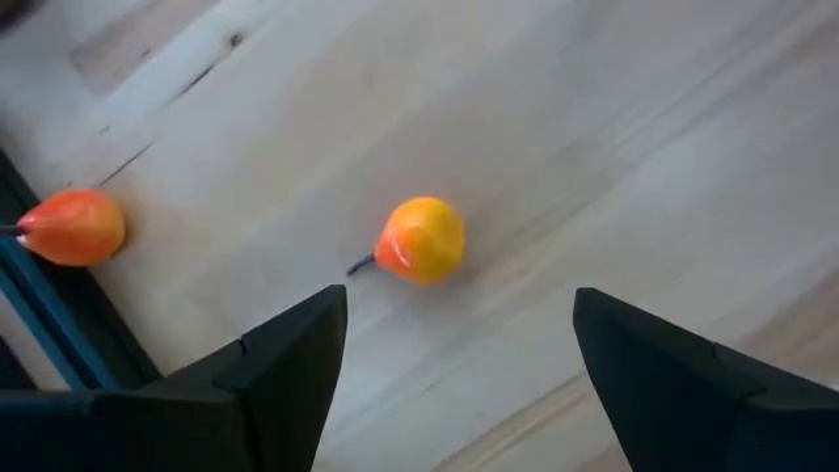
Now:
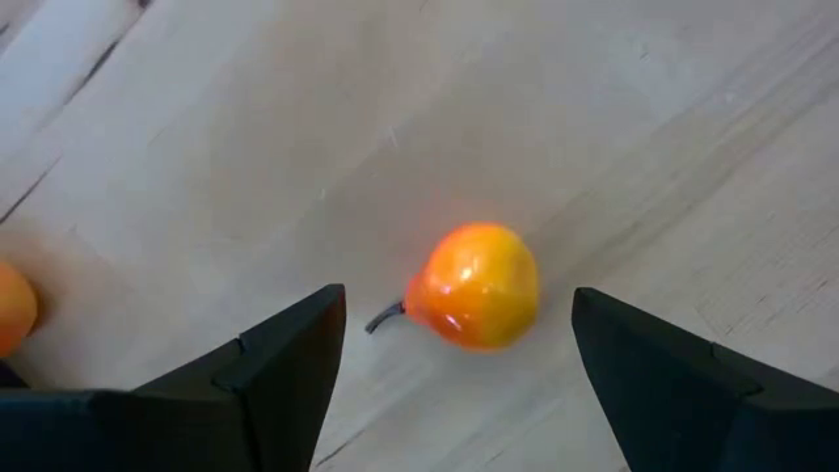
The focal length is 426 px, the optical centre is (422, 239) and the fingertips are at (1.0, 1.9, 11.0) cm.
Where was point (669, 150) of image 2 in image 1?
[567, 166]
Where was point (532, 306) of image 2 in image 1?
[457, 254]
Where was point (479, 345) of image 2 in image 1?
[419, 280]
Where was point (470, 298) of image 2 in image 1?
[415, 246]
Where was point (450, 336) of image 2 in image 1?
[400, 271]
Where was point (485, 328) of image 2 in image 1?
[425, 267]
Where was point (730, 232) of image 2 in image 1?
[609, 228]
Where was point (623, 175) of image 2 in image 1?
[534, 180]
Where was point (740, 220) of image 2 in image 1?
[616, 219]
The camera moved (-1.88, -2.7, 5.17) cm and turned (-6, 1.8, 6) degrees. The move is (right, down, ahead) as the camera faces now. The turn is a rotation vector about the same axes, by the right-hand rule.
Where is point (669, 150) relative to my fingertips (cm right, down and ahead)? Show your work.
Match in image 1: (567, 166)
Lens distortion: small
Without the rotation = (567, 166) rotated by (6, -1.8, -6) degrees = (545, 106)
Shift in x = 545 - 669 = -124 px
Pixels from centre = 545 - 422 = 123 px
Depth = (focal length · move right - pixels from centre · move ahead) / shift = (426 · (-1.88) - 123 · 5.17) / (-124) = (-800.88 - 635.91) / (-124) = -1436.79 / (-124) = 11.6 cm
Right of the camera = (x - centre x) · depth / focal length = (669 - 422) · 11.6 / 426 = 6.7 cm
Down from the camera = (y - centre y) · depth / focal length = (150 - 239) · 11.6 / 426 = -2.4 cm
Offset = (right, down, depth) - fingertips = (6.7, -2.4, 11.6) - (1.0, 1.9, 11.0) = (5.7, -4.3, 0.6) cm
Between the fingers? no
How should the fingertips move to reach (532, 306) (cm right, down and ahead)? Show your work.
Match in image 1: (457, 254)
Lens distortion: small
Without the rotation = (457, 254) rotated by (6, -1.8, -6) degrees = (443, 206)
Shift in y = 206 - 306 = -100 px
Pixels from centre = 206 - 239 = -33 px
Depth = (focal length · move down - pixels from centre · move ahead) / shift = (426 · (-2.7) - (-33) · 5.17) / (-100) = (-1150.2 - (-170.61)) / (-100) = -979.59 / (-100) = 9.8 cm
Right of the camera = (x - centre x) · depth / focal length = (532 - 422) · 9.8 / 426 = 2.5 cm
Down from the camera = (y - centre y) · depth / focal length = (306 - 239) · 9.8 / 426 = 1.5 cm
Offset = (right, down, depth) - fingertips = (2.5, 1.5, 9.8) - (1.0, 1.9, 11.0) = (1.5, -0.4, -1.2) cm
Between the fingers? yes
